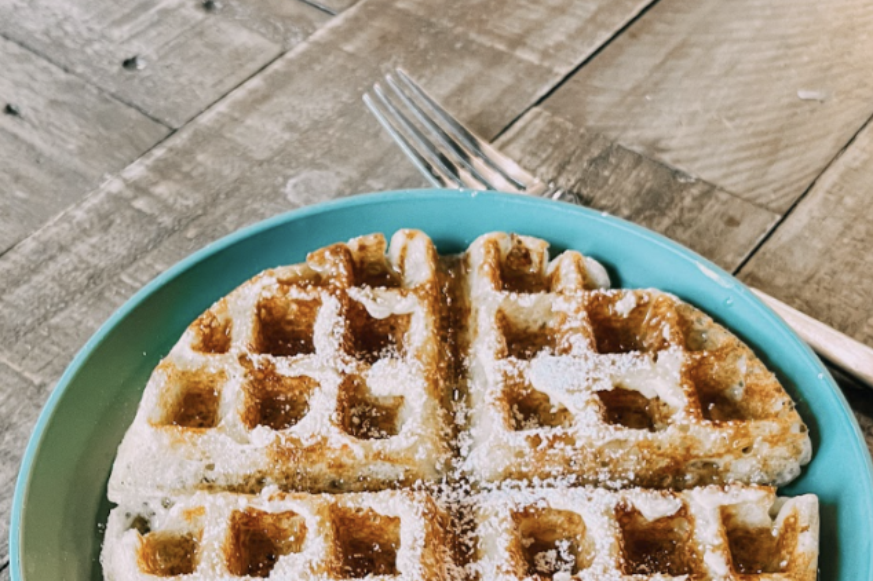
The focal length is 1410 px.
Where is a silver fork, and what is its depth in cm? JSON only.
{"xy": [837, 349], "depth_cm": 36.9}
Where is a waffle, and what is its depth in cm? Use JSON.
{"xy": [460, 541], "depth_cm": 33.5}
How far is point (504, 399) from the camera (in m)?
0.350
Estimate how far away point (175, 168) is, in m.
0.453
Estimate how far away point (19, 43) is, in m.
0.505
